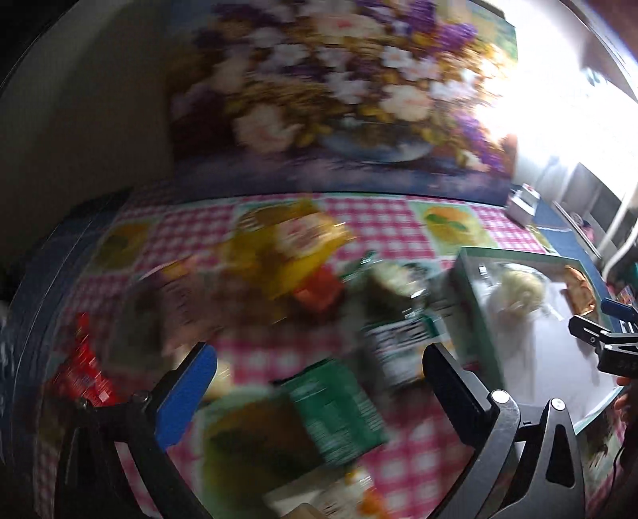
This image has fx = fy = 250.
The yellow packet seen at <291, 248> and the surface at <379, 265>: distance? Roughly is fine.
~8 centimetres
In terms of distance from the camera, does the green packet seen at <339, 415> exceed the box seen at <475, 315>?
No
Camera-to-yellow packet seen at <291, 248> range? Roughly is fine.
~18 centimetres
